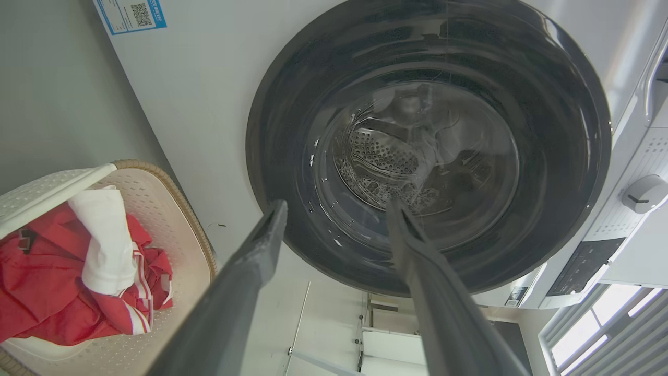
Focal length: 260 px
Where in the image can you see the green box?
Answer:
I can't spot any green box.
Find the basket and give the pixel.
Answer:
(x=186, y=261)
